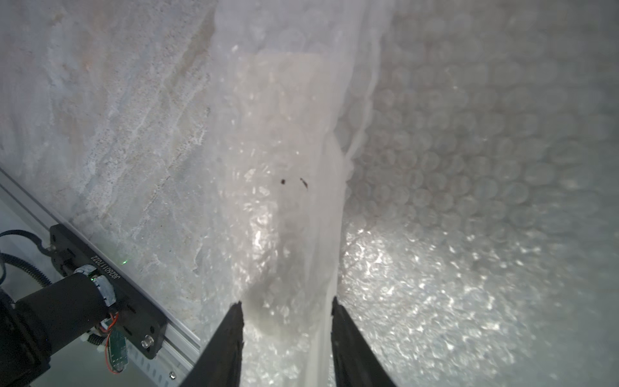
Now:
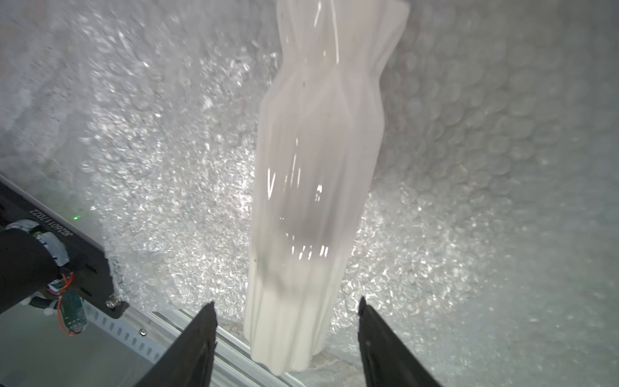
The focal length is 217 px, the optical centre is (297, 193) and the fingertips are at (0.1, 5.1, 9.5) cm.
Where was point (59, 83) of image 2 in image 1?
[113, 154]
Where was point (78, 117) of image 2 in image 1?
[125, 179]
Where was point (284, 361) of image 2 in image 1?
out of view
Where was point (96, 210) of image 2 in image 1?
[137, 255]
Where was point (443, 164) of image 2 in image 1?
[448, 196]
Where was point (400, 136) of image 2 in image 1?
[392, 170]
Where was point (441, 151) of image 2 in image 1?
[442, 182]
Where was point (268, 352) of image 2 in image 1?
out of view
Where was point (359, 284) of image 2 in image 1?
[376, 334]
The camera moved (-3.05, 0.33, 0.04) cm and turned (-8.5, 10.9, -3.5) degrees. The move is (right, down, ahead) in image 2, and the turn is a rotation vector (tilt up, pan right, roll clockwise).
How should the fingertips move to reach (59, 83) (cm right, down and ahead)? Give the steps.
In image 1: (113, 154)
Lens distortion: small
Corrected for the turn = (113, 154) rotated by (8.5, -10.9, 3.5) degrees = (19, 91)
Disparity in x = 19 − 59 = -40 px
Pixels from centre = 19 − 297 = -278 px
Depth = (focal length × move right − pixels from centre × move ahead) / disparity = (217 × (-3.05) − (-278) × 0.04) / (-40) = (-661.85 − (-11.12)) / (-40) = -650.73 / (-40) = 16.3 cm
Right of the camera ≈ -17.9 cm
Down from the camera ≈ -7.7 cm
From the fingertips = (right, down, depth) − fingertips = (-17.9, -7.7, 16.3) − (0.1, 5.1, 9.5) = (-18.0, -12.8, 6.8) cm
If I closed now, would that point be between the fingertips? no
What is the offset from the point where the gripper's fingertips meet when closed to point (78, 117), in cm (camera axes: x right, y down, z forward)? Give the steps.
In image 1: (125, 179)
Lens distortion: small
Corrected for the turn = (125, 179) rotated by (8.5, -10.9, 3.5) degrees = (41, 125)
Disparity in x = 41 − 78 = -37 px
Pixels from centre = 41 − 297 = -256 px
Depth = (focal length × move right − pixels from centre × move ahead) / disparity = (217 × (-3.05) − (-256) × 0.04) / (-37) = (-661.85 − (-10.24)) / (-37) = -651.61 / (-37) = 17.6 cm
Right of the camera ≈ -17.8 cm
Down from the camera ≈ -5.8 cm
From the fingertips = (right, down, depth) − fingertips = (-17.8, -5.8, 17.6) − (0.1, 5.1, 9.5) = (-17.9, -10.9, 8.1) cm
If I closed now, would that point be between the fingertips? no
